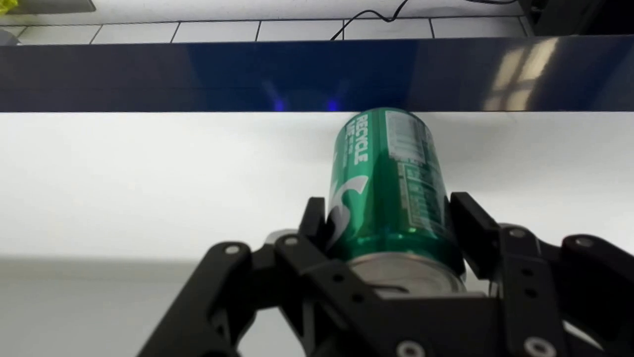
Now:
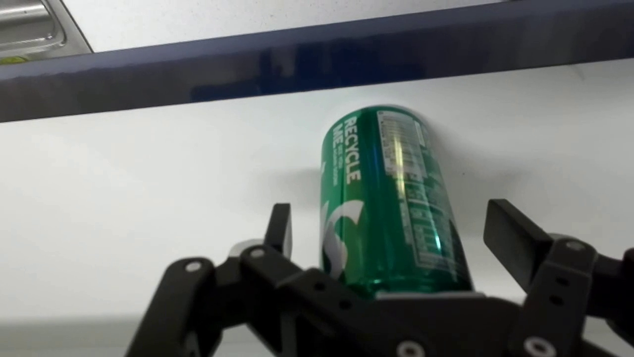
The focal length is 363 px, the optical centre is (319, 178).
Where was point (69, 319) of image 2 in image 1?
[85, 257]
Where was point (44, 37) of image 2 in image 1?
out of view
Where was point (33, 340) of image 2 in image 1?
[52, 271]
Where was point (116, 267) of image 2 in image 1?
[132, 222]
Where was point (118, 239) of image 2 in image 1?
[137, 201]
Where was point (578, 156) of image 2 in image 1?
[509, 173]
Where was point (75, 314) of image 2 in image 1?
[91, 254]
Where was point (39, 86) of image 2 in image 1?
[77, 77]
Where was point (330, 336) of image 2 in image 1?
on the gripper
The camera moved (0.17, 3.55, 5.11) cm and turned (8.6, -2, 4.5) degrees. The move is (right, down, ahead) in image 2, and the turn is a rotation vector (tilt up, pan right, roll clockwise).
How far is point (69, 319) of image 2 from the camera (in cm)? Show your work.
Match in image 1: (85, 257)
Lens distortion: small
Without the rotation = (85, 257) rotated by (-8.6, 2, -4.5) degrees = (101, 333)
Shift in x = 101 - 69 = 32 px
Pixels from centre = 101 - 319 = -218 px
Depth = (focal length * move right - pixels from centre * move ahead) / shift = (363 * 0.17 - (-218) * 5.11) / 32 = (61.71 - (-1113.98)) / 32 = 1175.69 / 32 = 36.7 cm
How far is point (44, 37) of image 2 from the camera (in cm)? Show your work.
Match in image 1: out of view, so can't triangulate
Depth by eye: about 86.2 cm
